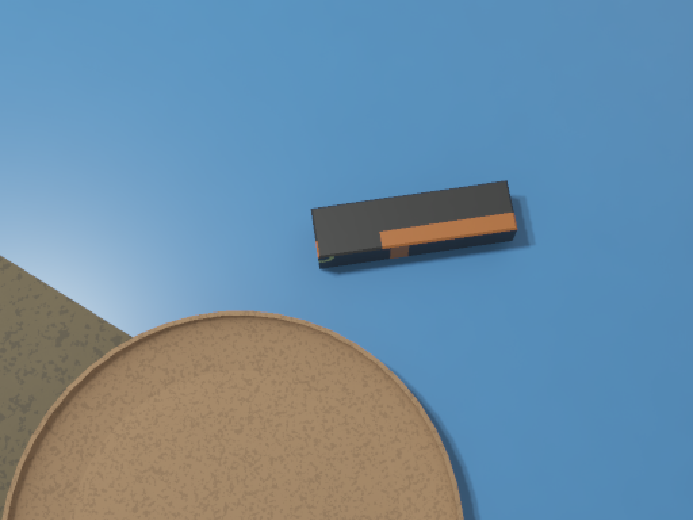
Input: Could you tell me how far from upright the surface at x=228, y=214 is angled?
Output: About 90 degrees.
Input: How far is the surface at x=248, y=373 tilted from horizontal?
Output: About 4 degrees.
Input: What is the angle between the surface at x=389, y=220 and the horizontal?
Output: About 0 degrees.
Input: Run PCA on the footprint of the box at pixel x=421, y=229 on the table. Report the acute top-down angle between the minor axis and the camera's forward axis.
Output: About 8 degrees.
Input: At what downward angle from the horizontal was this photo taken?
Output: About 72 degrees.
